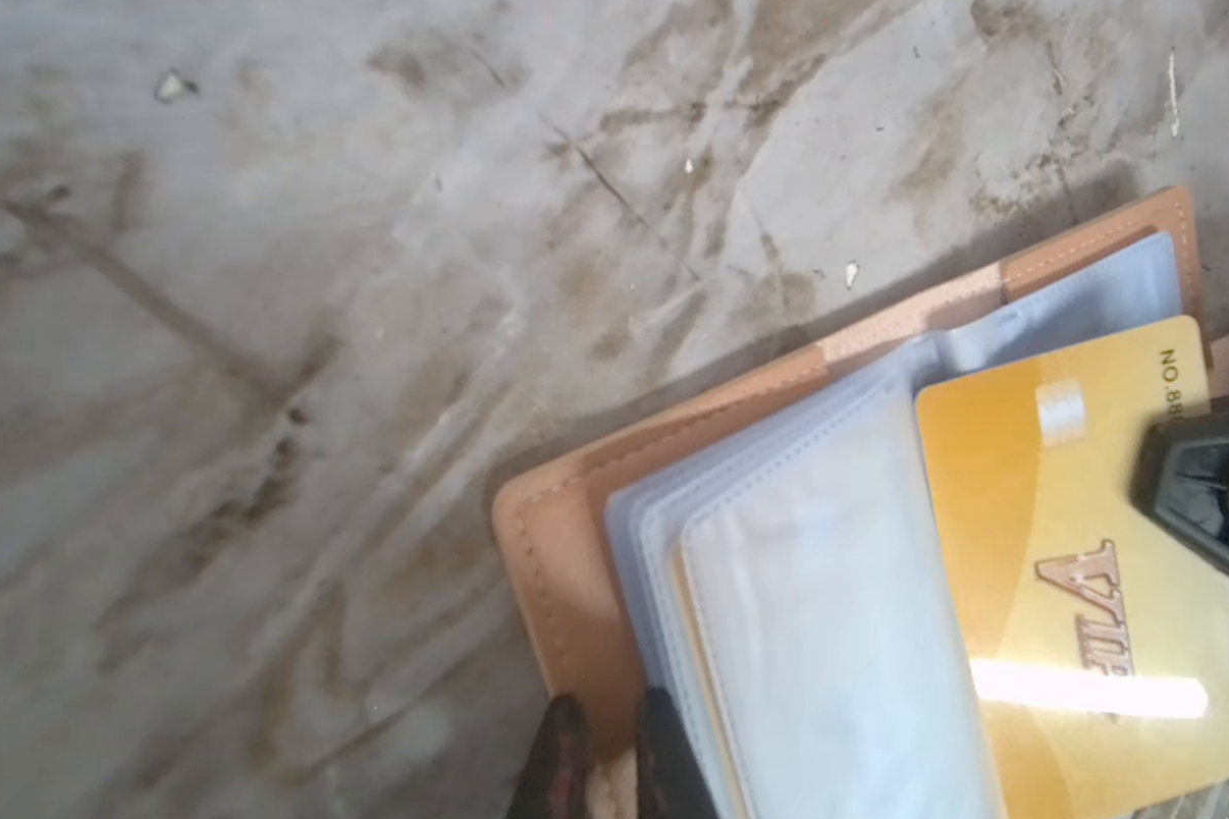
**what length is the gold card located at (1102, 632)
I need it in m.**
It's about 0.084 m long.

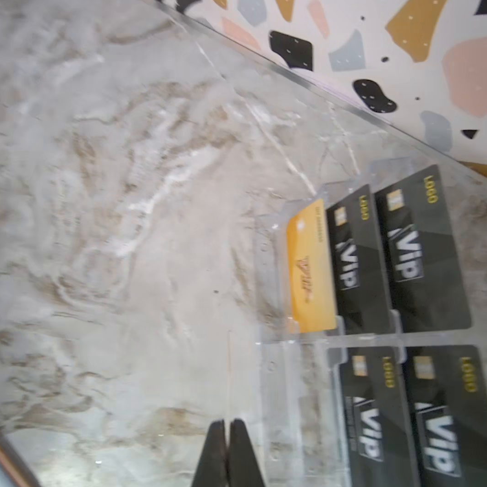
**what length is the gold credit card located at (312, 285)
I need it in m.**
It's about 0.086 m long.

